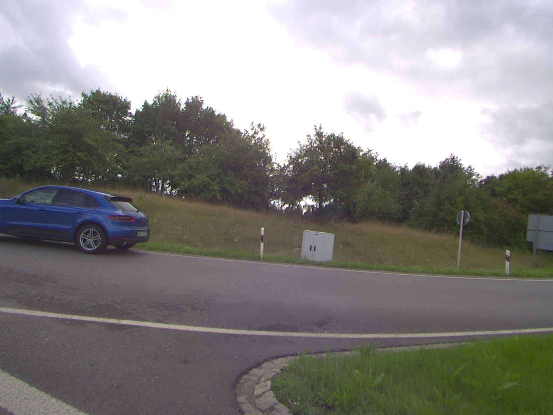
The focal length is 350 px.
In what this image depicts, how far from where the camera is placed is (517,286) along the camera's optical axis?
11.9 m

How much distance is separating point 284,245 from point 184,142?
102ft

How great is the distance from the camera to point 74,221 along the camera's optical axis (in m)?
8.70

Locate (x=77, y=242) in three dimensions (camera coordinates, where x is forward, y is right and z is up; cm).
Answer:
(872, -497, -85)

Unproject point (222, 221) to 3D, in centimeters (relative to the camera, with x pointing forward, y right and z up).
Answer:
(1872, -290, -73)

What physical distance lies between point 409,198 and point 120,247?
1634 inches

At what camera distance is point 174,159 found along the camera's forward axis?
3230 centimetres

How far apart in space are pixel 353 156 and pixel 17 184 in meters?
19.6

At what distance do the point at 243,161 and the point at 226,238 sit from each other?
1114 cm

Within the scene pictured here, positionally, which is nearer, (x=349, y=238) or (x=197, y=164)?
(x=349, y=238)

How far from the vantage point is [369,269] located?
11.8 meters

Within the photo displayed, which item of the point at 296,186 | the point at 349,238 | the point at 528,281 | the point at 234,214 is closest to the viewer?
the point at 528,281

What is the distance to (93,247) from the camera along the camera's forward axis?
29.0 ft

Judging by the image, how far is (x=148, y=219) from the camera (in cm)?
909

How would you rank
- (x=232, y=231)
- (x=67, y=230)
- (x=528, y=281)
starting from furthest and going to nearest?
(x=232, y=231) → (x=528, y=281) → (x=67, y=230)

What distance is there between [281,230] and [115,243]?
10.8m

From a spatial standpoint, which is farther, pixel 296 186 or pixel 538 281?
pixel 296 186

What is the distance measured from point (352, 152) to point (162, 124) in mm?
24478

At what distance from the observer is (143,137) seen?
38.8m

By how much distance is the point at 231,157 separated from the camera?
26023 mm

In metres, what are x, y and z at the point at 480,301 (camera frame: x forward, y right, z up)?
(8.25, 4.98, -2.21)

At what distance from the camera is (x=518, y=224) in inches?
1239

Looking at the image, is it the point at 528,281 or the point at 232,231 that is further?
the point at 232,231
